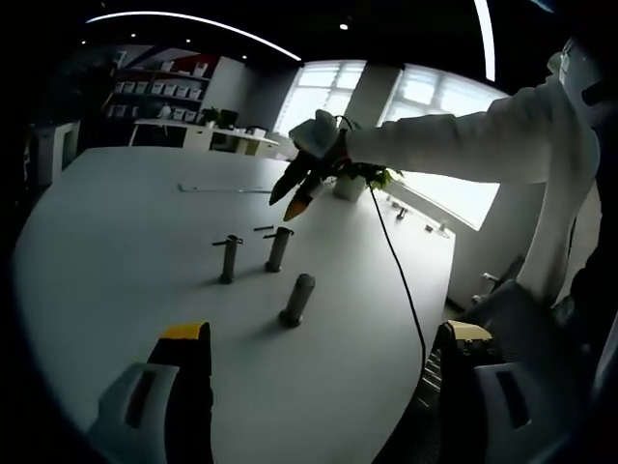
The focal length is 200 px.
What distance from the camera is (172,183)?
410mm

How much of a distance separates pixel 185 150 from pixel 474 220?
2.623 m

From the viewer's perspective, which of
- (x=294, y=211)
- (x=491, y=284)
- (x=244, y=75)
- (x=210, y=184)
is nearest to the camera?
(x=294, y=211)

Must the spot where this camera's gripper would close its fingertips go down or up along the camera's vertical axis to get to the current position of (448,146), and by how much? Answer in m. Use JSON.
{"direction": "up", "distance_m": 0.185}

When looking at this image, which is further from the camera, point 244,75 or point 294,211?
point 244,75

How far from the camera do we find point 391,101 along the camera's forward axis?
7.621 feet

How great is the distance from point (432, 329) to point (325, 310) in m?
0.202

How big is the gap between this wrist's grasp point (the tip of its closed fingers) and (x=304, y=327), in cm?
12.1

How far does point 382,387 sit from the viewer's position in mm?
174

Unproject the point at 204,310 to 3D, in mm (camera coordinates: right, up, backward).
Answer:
(-126, -81, -183)

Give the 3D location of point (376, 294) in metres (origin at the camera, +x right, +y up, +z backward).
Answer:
(0.095, -0.102, -0.339)

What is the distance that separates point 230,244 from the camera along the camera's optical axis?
0.694 ft

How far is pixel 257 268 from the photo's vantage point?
0.937ft

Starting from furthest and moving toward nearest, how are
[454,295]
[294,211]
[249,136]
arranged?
[249,136], [454,295], [294,211]

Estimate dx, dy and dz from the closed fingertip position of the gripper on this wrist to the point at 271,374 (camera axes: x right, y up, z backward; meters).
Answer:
(-0.050, -0.070, -0.039)

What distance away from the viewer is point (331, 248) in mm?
430

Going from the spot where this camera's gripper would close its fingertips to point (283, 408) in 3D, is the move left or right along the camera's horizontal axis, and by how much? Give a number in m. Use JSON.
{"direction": "left", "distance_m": 0.036}

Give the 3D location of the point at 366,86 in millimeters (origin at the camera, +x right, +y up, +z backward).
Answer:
(681, 2271, -2467)

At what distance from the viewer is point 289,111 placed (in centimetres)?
374.9

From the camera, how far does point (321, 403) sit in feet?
0.464

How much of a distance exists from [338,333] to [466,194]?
2.396 meters

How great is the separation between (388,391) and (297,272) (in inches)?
8.52

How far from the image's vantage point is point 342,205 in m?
0.798

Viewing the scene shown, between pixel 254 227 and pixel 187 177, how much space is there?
0.308m

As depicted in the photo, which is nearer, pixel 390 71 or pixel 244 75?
pixel 390 71

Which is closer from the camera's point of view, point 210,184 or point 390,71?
point 210,184

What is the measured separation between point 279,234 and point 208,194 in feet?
0.954
